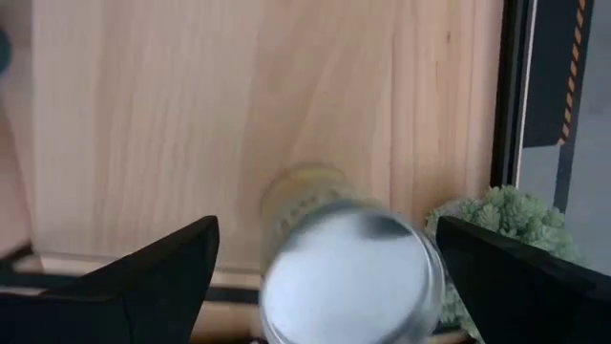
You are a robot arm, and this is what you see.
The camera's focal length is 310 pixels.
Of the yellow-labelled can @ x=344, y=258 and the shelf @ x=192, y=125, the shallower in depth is the yellow-labelled can.
